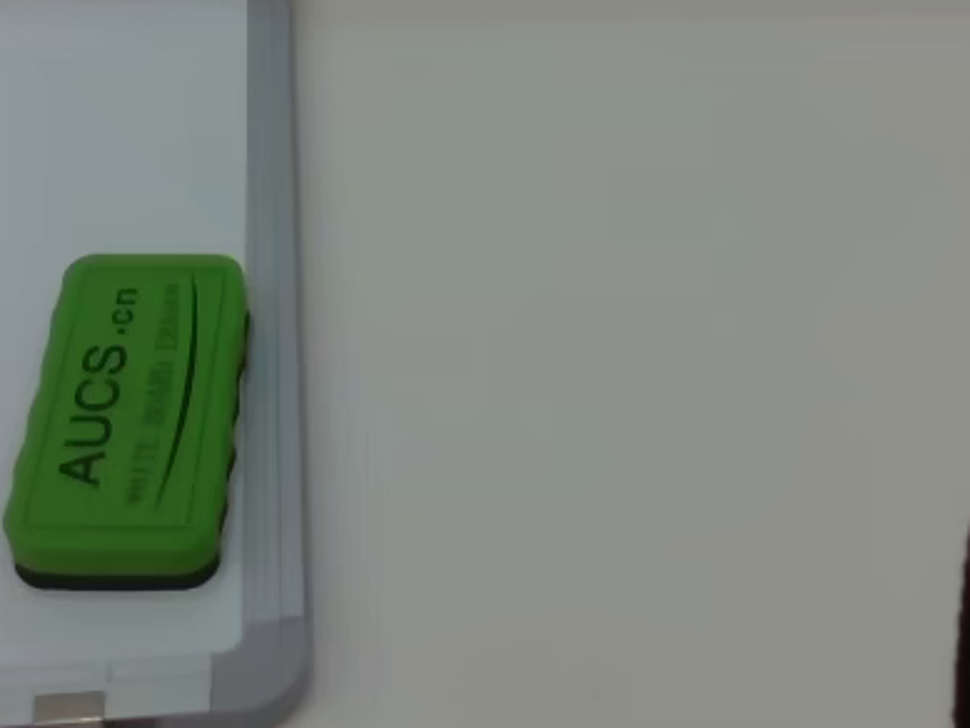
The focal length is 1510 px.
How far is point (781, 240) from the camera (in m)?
0.523
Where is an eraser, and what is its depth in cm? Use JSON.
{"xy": [130, 415], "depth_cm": 44.3}
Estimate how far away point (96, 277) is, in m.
0.482
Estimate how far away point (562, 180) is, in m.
0.543
